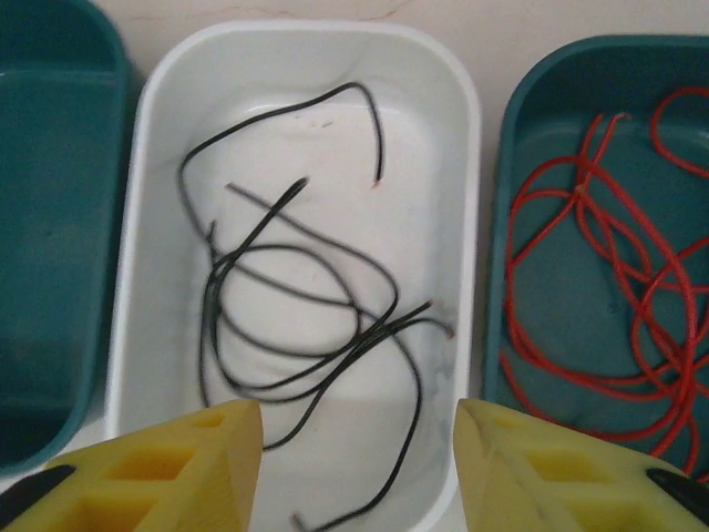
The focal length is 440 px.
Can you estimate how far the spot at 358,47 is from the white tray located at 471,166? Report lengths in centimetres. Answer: 8.5 centimetres.
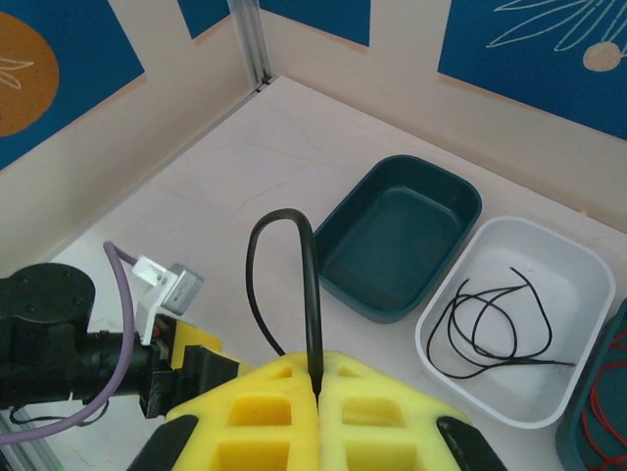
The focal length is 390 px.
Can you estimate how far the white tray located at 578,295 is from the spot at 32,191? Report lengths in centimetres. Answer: 80.5 centimetres.
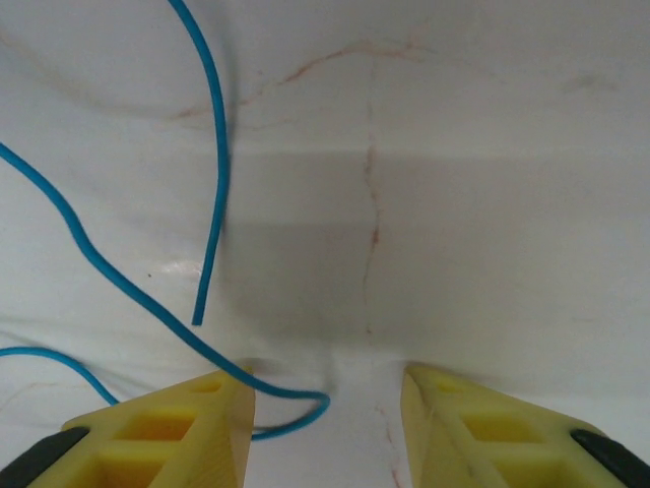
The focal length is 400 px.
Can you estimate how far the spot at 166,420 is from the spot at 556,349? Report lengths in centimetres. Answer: 8.3 centimetres.
